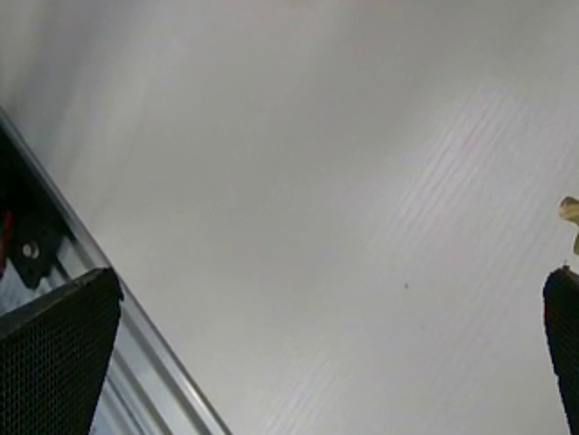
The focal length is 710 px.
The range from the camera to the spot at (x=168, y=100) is 46.9 cm.
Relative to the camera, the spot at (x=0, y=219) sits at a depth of 60.6 cm.
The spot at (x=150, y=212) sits 48.6 cm from the camera.
